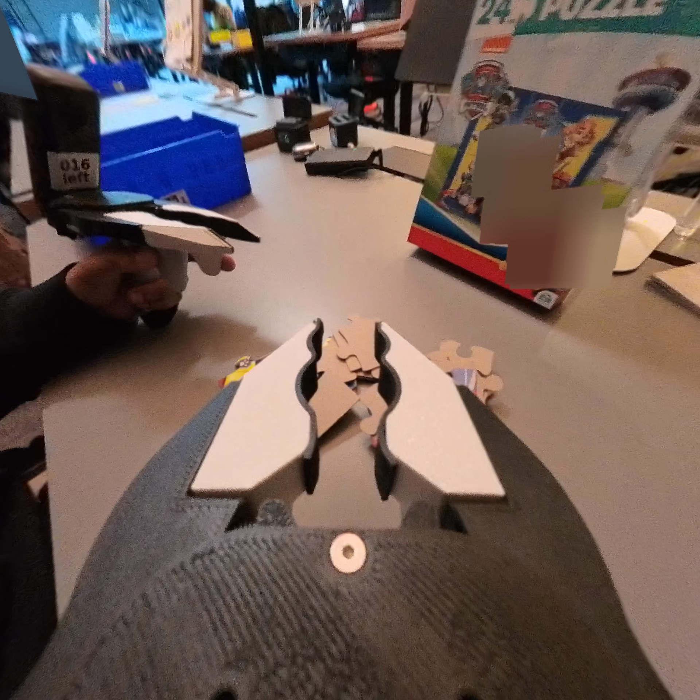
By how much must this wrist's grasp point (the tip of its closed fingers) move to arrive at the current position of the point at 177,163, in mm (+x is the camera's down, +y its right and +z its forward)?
(-271, -264, 297)

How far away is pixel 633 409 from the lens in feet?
0.710

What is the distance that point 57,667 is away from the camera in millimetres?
41

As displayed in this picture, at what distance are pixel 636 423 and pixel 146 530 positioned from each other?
0.288 m

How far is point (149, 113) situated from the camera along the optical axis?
1.034m

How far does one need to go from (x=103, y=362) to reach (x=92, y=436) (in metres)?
0.090

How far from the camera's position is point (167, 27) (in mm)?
1013

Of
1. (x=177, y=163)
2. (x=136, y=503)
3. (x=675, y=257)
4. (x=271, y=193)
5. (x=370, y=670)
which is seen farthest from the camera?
(x=271, y=193)

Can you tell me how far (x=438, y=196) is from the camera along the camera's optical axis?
0.321 meters

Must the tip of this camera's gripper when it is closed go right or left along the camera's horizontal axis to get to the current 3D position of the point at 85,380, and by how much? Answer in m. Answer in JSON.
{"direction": "left", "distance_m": 0.260}

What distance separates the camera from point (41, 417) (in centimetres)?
114.0

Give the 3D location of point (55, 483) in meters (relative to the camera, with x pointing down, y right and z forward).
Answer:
(0.102, -0.224, 0.223)

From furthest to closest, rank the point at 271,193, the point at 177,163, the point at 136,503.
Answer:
the point at 271,193
the point at 177,163
the point at 136,503

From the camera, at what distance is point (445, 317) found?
29.8 cm

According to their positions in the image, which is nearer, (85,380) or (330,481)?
(330,481)

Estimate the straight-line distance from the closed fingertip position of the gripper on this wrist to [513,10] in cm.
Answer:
29.5

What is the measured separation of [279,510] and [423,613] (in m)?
0.030

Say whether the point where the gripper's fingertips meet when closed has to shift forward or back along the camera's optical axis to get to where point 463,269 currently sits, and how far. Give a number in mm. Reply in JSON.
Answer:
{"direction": "forward", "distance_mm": 192}

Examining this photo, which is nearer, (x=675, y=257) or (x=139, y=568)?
(x=139, y=568)

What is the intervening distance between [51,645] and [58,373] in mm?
363

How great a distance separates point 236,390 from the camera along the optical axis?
9.0 centimetres

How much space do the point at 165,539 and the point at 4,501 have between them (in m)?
0.339

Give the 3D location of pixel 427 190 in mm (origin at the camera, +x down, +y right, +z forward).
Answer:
(-178, 87, 328)

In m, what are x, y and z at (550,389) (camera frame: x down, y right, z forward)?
(0.032, 0.160, 0.234)

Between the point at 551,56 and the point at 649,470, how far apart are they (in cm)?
30.5

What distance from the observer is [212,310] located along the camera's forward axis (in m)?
0.340
